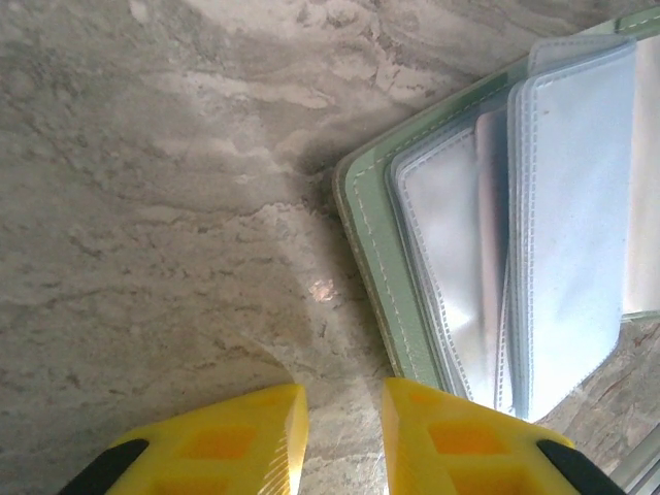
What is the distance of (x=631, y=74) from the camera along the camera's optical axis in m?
0.094

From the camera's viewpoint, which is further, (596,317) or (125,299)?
(596,317)

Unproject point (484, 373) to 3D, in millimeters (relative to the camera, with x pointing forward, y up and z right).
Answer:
(107, -33, 40)

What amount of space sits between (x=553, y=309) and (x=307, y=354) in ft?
0.211

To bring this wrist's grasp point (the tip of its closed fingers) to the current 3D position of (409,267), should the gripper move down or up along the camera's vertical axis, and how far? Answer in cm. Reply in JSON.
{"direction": "up", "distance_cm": 3.1}

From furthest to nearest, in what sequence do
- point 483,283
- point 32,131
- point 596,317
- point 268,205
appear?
point 596,317 > point 483,283 > point 268,205 > point 32,131

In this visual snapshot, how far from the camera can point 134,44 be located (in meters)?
0.060

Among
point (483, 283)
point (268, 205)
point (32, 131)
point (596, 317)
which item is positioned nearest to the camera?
point (32, 131)

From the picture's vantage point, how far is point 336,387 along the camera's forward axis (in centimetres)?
9.8

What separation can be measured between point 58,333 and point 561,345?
4.64 inches

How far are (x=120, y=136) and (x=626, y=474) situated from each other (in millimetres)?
306

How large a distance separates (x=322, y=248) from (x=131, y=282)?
3.7 centimetres

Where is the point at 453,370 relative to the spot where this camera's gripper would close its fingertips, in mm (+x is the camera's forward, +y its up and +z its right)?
(8, 4, 28)

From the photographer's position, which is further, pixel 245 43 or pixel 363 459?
pixel 363 459

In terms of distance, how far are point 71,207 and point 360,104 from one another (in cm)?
5.6

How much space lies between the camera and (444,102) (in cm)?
8.6

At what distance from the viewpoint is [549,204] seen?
91mm

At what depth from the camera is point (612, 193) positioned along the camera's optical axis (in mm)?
104

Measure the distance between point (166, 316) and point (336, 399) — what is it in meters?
0.048

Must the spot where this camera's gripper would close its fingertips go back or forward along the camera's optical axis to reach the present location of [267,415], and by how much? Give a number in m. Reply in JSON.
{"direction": "back", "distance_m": 0.021}

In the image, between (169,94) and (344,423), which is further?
(344,423)

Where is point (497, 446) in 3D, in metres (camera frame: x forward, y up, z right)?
(0.063, -0.031, 0.025)

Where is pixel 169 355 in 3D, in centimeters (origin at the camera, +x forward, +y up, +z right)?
(7.4, -2.0, -3.0)

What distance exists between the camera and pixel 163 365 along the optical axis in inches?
2.90

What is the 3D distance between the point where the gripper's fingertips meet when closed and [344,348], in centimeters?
1.2

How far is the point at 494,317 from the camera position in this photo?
10.2cm

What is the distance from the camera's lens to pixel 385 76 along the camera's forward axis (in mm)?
85
